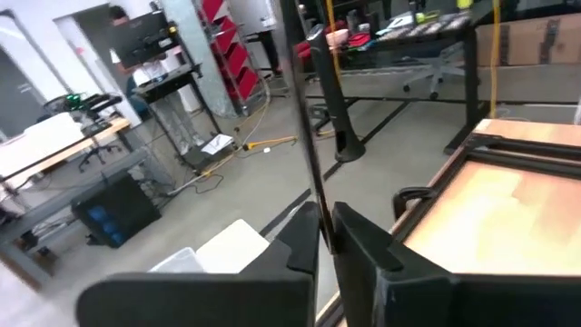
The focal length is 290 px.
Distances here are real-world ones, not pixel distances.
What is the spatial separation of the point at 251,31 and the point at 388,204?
370.4 cm

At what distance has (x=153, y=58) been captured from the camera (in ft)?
9.34

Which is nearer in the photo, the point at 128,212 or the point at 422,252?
the point at 422,252

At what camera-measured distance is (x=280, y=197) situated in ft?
7.62

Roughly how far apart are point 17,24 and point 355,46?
451.3cm

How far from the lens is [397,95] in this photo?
3257mm

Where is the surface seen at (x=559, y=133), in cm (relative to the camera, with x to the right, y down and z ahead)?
(55.1, -6.7, 60.2)

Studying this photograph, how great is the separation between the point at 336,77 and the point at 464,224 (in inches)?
74.32

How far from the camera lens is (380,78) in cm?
387.0

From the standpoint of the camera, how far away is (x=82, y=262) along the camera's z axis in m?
2.52

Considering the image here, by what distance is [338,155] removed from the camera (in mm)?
2531

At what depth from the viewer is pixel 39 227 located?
2895 mm

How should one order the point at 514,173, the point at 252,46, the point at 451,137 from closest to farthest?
the point at 514,173
the point at 451,137
the point at 252,46

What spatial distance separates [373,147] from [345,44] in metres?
0.87

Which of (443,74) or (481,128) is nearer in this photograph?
(481,128)

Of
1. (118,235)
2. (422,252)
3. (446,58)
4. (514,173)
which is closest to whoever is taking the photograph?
(422,252)

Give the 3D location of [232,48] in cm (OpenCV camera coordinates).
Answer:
(-87.5, -171.0, 425.8)

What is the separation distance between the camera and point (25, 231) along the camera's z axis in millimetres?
2424

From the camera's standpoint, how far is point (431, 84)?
300.4 centimetres

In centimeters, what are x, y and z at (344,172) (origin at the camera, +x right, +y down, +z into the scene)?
(40.8, 4.5, 233.7)

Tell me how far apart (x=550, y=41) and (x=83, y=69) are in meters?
5.76

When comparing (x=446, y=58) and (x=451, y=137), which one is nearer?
(x=451, y=137)

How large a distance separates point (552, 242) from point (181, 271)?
161.2 centimetres
